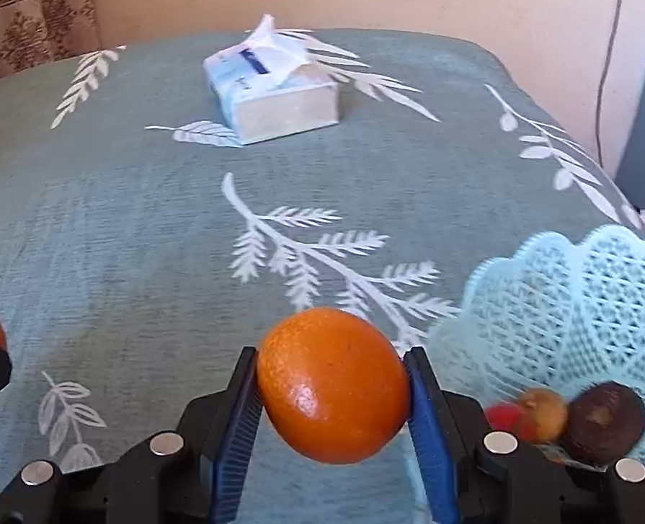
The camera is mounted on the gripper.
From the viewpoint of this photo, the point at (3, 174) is 34 centimetres away.
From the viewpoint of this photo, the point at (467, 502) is 7 centimetres away.
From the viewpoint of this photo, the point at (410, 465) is 18 centimetres away.
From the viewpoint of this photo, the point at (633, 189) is 128 centimetres away.
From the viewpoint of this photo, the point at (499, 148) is 35 centimetres away.
